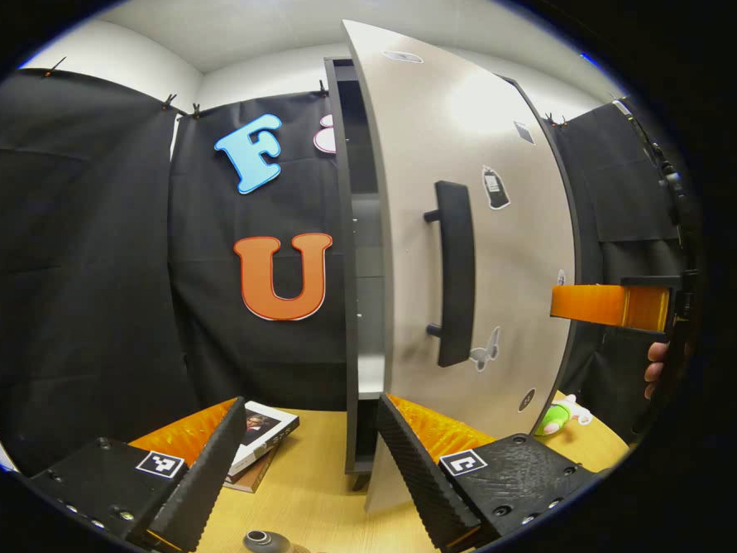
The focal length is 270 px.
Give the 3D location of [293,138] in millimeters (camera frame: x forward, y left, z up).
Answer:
(771, 233, 543)

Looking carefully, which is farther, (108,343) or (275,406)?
(275,406)

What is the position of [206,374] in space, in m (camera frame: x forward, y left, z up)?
(0.760, 0.569, -0.407)

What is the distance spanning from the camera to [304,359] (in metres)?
0.774

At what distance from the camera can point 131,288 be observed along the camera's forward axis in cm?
55.5

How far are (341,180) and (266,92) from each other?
0.896 m

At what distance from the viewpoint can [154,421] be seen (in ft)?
1.809

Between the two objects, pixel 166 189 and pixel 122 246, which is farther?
pixel 166 189

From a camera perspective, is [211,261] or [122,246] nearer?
[122,246]

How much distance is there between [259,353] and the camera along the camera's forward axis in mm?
770

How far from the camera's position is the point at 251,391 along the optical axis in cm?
77.4

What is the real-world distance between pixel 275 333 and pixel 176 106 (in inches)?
44.11

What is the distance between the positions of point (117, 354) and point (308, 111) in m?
1.143

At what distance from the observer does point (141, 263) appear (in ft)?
1.939

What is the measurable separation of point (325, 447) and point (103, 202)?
3.394ft

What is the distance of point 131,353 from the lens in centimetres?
53.5

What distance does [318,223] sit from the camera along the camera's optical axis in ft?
2.556
